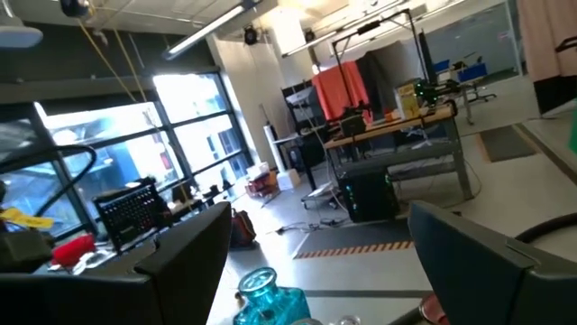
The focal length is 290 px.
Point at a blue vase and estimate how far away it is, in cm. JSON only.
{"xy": [277, 306], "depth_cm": 32.1}
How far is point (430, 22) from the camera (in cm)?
484.7
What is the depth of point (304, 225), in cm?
339.8
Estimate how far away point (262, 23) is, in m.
5.44
